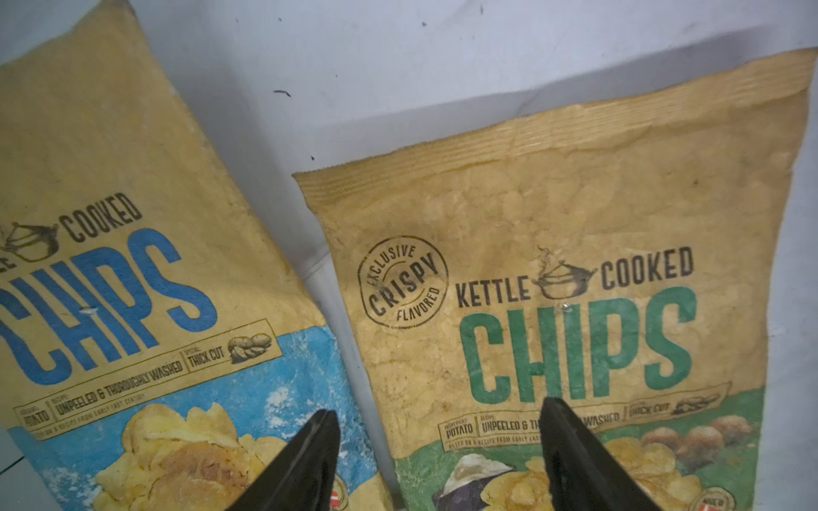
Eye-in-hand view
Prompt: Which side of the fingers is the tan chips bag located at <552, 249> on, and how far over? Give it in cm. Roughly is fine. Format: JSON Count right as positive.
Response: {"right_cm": 6}

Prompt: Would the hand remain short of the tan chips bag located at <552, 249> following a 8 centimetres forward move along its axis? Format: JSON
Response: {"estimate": false}

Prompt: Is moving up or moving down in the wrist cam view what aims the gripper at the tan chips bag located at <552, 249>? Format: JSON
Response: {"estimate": "up"}

